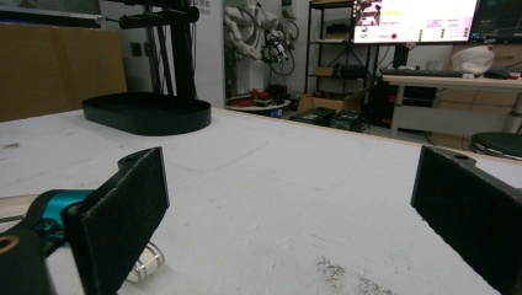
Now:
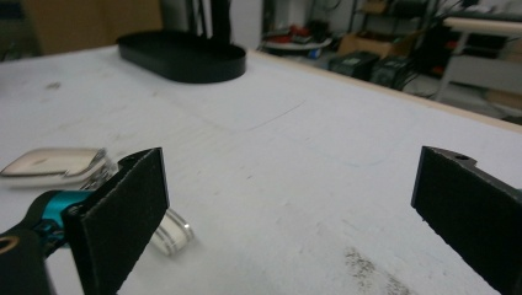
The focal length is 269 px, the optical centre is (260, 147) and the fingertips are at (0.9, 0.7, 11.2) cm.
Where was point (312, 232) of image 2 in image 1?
[283, 248]
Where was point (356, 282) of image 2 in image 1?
[329, 285]
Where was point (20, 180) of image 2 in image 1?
out of view
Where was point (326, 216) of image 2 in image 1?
[295, 233]
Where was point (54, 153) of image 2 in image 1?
[13, 201]
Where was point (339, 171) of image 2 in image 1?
[304, 195]
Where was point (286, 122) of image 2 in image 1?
[251, 160]
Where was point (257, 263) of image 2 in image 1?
[231, 281]
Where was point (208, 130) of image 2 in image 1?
[177, 172]
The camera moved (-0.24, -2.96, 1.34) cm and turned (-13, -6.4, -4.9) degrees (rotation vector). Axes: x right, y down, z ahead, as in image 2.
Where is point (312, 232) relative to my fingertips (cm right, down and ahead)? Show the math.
Match in image 1: (283, 248)
Lens distortion: small
Corrected for the turn = (283, 248) rotated by (13, 6.4, 4.9) degrees = (306, 186)
Shift in y = 186 - 232 = -46 px
Pixels from centre = 186 - 147 = 39 px
Depth = (focal length * move down - pixels from centre * move ahead) / shift = (269 * (-2.96) - 39 * 1.34) / (-46) = (-796.24 - 52.26) / (-46) = -848.5 / (-46) = 18.4 cm
Right of the camera = (x - centre x) * depth / focal length = (312 - 260) * 18.4 / 269 = 3.6 cm
Down from the camera = (y - centre y) * depth / focal length = (232 - 147) * 18.4 / 269 = 5.8 cm
Offset = (right, down, depth) - fingertips = (3.6, 5.8, 18.4) - (0.9, 0.7, 11.2) = (2.7, 5.1, 7.2) cm
Between the fingers? no
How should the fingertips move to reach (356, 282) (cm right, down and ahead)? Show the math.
Match in image 1: (329, 285)
Lens distortion: small
Corrected for the turn = (329, 285) rotated by (13, 6.4, 4.9) degrees = (346, 224)
Shift in y = 224 - 282 = -58 px
Pixels from centre = 224 - 147 = 77 px
Depth = (focal length * move down - pixels from centre * move ahead) / shift = (269 * (-2.96) - 77 * 1.34) / (-58) = (-796.24 - 103.18) / (-58) = -899.42 / (-58) = 15.5 cm
Right of the camera = (x - centre x) * depth / focal length = (356 - 260) * 15.5 / 269 = 5.5 cm
Down from the camera = (y - centre y) * depth / focal length = (282 - 147) * 15.5 / 269 = 7.8 cm
Offset = (right, down, depth) - fingertips = (5.5, 7.8, 15.5) - (0.9, 0.7, 11.2) = (4.6, 7.1, 4.3) cm
Between the fingers? no
